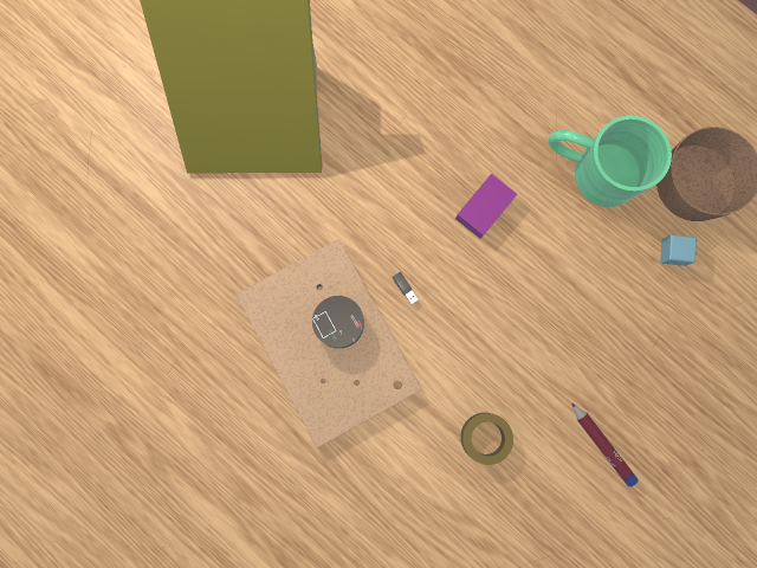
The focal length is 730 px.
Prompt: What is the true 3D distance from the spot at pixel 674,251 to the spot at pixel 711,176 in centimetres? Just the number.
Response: 9.8

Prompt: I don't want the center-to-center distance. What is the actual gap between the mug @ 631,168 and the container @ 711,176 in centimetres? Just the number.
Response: 1.1

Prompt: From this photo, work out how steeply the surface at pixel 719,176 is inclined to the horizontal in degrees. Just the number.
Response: 0

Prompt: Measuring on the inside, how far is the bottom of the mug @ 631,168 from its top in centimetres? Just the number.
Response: 6.7

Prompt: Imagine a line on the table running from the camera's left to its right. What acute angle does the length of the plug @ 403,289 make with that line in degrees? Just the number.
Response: 57

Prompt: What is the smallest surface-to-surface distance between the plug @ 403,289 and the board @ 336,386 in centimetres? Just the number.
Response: 2.9

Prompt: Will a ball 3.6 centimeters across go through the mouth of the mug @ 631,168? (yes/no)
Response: yes

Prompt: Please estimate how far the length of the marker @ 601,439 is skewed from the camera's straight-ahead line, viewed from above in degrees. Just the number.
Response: 39

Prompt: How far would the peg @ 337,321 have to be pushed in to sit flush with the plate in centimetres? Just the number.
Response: 2.8

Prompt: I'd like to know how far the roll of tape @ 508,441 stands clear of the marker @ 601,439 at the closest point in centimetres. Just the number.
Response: 6.6

